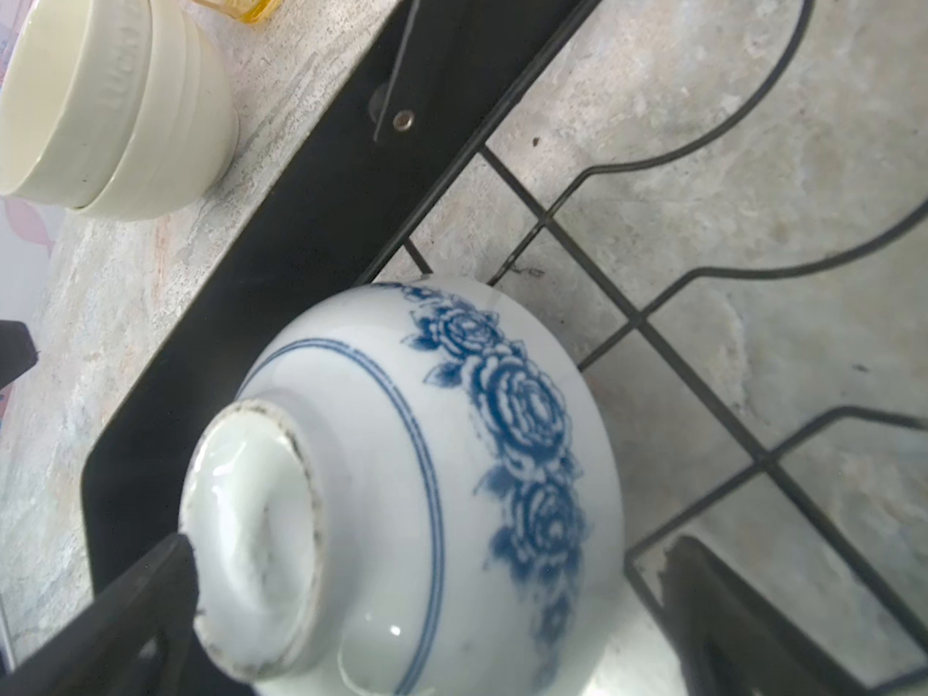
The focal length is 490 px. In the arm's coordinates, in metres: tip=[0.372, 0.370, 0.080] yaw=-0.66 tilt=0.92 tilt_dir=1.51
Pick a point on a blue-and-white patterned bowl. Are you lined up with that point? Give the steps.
Blue-and-white patterned bowl: at (402, 494)
Spot straight below the gripper: (425, 564)
Error right in the picture ≈ 0.002 m
Error up in the picture ≈ 0.013 m
Picture right, in the arm's axes = (cos(yaw), sin(yaw)) = (cos(-0.66), sin(-0.66)) = (0.790, -0.613)
Picture up, in the arm's axes = (-sin(yaw), cos(yaw)) = (0.613, 0.790)
Move = error right · picture right + error up · picture up = 0.002 · (0.790, -0.613) + 0.013 · (0.613, 0.790) = (0.010, 0.009) m
Target = tip + move = (0.372, 0.370) + (0.010, 0.009) = (0.382, 0.379) m
Distance to move = √(0.010² + 0.009²) = 0.013 m
Lined up (within 0.02 m)? 0.013 < 0.02, so yes
